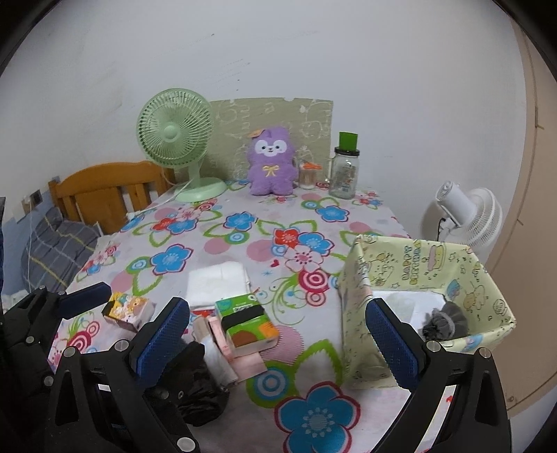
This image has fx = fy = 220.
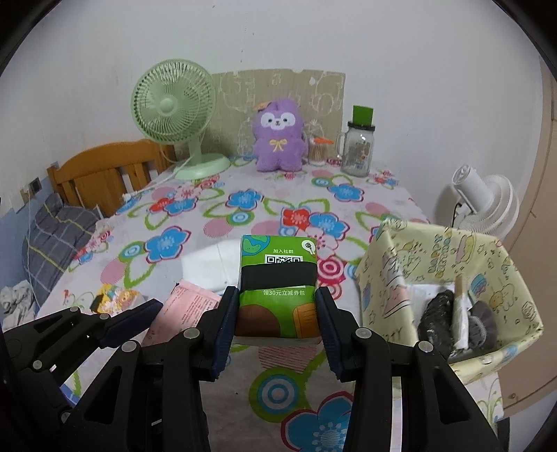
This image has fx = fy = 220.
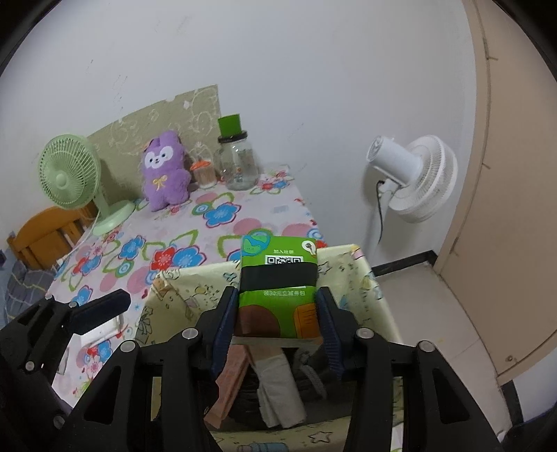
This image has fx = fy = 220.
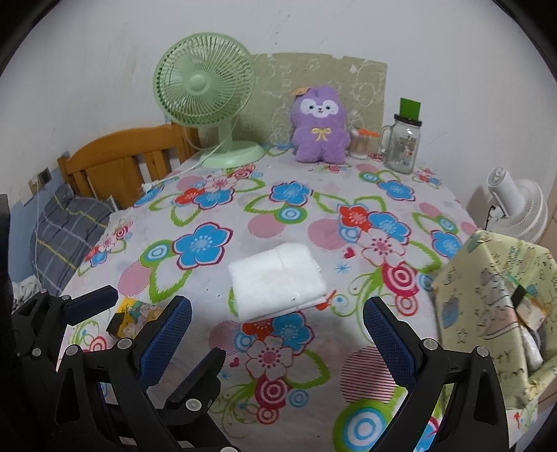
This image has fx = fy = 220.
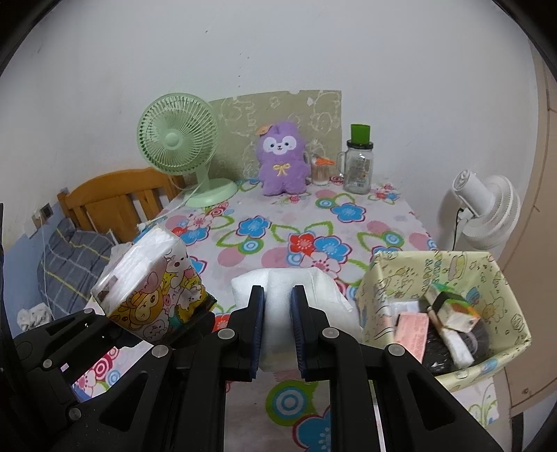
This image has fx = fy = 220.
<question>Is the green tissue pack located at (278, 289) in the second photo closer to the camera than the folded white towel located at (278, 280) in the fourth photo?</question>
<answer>Yes</answer>
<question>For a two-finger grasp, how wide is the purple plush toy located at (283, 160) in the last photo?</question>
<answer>Roughly 12.7 centimeters</answer>
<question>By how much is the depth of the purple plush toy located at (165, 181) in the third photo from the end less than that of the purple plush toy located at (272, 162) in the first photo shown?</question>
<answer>8.4 centimeters</answer>
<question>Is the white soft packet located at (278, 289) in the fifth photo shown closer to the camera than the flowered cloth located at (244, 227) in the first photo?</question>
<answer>Yes</answer>
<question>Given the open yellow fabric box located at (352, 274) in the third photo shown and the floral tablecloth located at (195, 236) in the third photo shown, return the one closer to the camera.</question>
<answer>The open yellow fabric box</answer>
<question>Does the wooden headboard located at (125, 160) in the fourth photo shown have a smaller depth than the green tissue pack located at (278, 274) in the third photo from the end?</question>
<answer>No</answer>
